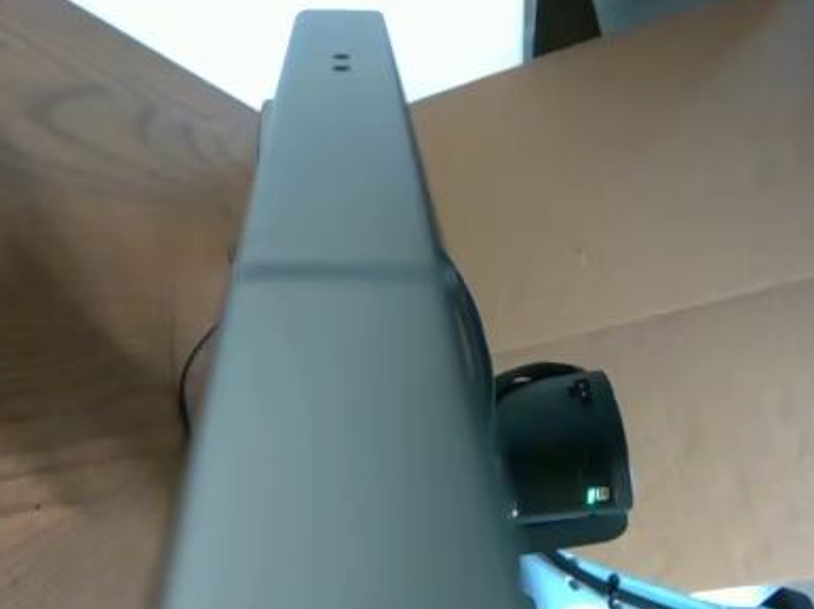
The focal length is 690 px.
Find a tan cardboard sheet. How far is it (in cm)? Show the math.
Location: (663, 167)
Edge pixels: (616, 37), (704, 301)
Size in pixels = √((704 - 616)² + (301 - 37)²) = 278 px
Actual size ≈ 40.0 cm
Distance = focal length × actual size / size in pixels = 690 × 40.0 / 278 = 99.3 cm
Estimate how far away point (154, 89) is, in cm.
63.8
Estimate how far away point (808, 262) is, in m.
0.937
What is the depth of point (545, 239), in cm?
102.9
